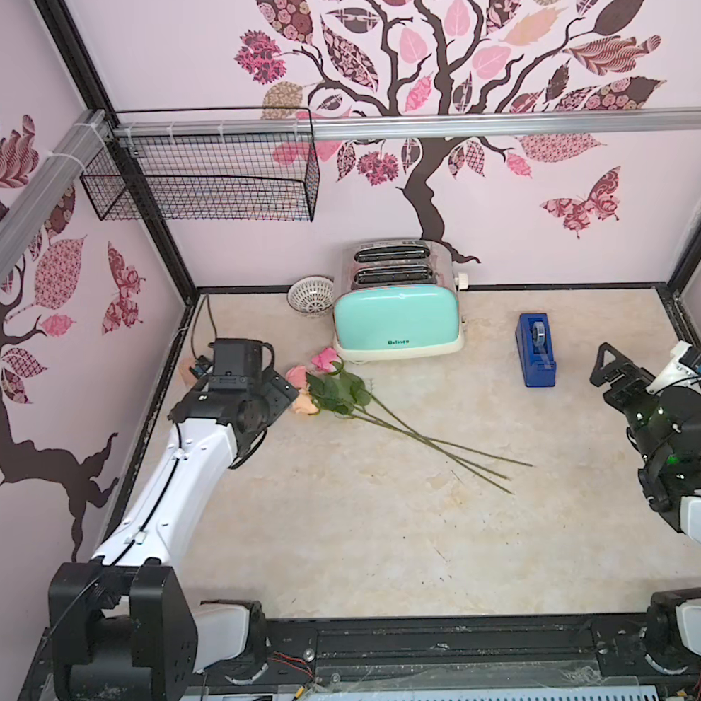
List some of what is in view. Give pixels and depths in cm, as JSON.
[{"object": "patterned ceramic bowl", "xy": [310, 294], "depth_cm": 119.0}]
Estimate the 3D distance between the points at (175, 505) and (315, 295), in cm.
77.0
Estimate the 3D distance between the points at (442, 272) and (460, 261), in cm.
21.2
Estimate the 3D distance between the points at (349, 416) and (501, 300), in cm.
46.6
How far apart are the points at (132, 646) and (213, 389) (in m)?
0.304
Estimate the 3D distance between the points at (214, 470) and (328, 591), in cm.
38.6
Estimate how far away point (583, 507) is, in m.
0.902
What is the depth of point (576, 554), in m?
0.843
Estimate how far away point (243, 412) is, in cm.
60.0
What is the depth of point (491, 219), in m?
1.155
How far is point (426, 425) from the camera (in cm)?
100.3
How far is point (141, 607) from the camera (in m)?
0.397
